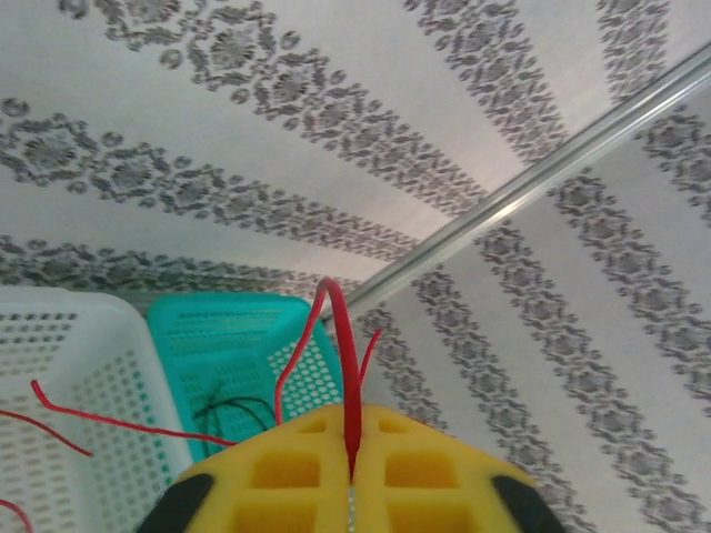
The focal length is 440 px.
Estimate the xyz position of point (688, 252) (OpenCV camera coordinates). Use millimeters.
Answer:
(451, -23, 573)

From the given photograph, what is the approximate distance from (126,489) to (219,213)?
0.857 ft

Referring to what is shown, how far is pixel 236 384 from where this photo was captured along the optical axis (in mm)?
574

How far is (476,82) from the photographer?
1.431 feet

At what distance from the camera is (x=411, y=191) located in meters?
0.583

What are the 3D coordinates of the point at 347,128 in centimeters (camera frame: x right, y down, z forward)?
(-0.1, -13.5, 41.6)

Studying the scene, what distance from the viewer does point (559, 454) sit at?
2.108 ft

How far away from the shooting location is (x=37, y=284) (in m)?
0.414

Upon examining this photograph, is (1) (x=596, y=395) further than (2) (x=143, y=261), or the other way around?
(1) (x=596, y=395)

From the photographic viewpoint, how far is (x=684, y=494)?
1.835 feet

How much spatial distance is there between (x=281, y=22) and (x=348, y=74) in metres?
0.080

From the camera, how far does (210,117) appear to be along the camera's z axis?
0.335 metres

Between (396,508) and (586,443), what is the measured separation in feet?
2.278

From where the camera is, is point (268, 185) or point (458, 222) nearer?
point (268, 185)

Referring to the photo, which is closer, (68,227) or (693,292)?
(68,227)

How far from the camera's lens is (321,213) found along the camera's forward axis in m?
0.536

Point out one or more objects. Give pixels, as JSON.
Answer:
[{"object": "red cable", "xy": [346, 344]}]

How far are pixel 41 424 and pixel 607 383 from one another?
67.8 centimetres
